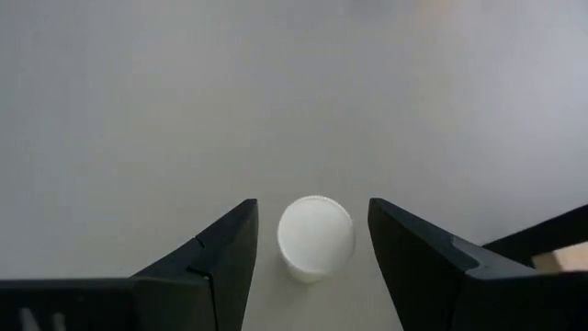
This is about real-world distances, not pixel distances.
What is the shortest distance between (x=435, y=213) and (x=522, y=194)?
5.5cm

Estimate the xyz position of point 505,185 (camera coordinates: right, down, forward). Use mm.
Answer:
(125, 12, 173)

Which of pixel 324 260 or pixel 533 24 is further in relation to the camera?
pixel 533 24

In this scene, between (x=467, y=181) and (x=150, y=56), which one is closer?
(x=467, y=181)

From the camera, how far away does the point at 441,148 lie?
0.185 metres

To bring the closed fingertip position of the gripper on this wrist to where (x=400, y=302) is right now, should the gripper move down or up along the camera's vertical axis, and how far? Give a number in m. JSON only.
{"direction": "down", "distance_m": 0.021}

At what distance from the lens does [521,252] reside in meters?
0.128

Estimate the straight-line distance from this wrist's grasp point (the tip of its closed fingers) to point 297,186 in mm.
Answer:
64

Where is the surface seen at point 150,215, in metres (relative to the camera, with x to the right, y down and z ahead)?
(-0.078, 0.028, 0.163)

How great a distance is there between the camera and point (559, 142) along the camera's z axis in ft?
0.613

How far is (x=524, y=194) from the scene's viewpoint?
17.1 cm

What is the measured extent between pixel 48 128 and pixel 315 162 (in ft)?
0.563

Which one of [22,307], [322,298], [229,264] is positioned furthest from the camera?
[322,298]

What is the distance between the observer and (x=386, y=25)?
237mm

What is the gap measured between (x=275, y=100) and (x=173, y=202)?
0.091 metres

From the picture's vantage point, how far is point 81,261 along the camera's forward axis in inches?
5.95

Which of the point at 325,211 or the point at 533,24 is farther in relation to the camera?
the point at 533,24

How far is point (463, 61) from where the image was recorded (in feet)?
0.721

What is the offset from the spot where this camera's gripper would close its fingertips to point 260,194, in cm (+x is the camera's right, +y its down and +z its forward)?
(-2.9, -0.2, 6.1)

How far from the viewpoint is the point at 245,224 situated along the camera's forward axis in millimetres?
85

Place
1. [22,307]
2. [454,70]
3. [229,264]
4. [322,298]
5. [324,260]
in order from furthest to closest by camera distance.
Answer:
[454,70] → [322,298] → [324,260] → [229,264] → [22,307]

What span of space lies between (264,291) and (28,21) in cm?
27.9

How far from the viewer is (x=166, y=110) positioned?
0.196m

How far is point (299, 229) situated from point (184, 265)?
0.042 metres

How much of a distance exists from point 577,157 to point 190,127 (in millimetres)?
241

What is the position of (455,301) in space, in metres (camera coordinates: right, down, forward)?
(0.033, 0.028, 0.060)

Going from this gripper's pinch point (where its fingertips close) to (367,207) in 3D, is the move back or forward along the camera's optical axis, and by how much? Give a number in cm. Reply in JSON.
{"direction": "forward", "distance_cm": 5.7}
